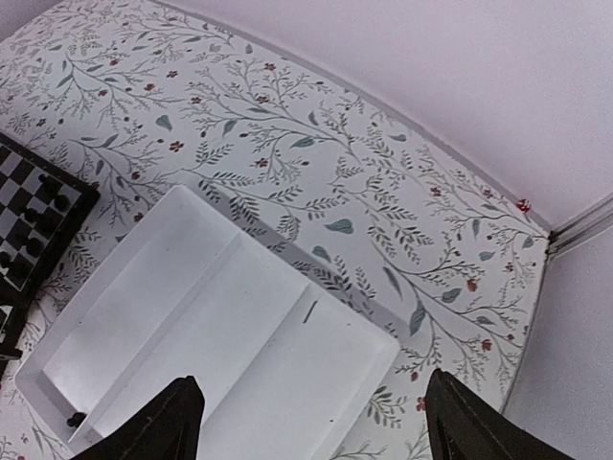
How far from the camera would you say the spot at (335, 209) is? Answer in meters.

It's about 0.363 meters away.

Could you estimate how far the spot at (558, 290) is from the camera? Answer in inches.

Looks like 14.6 inches.

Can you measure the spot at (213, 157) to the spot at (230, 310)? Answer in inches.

It's about 7.0 inches.

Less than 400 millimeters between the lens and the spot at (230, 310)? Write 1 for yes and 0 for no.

1

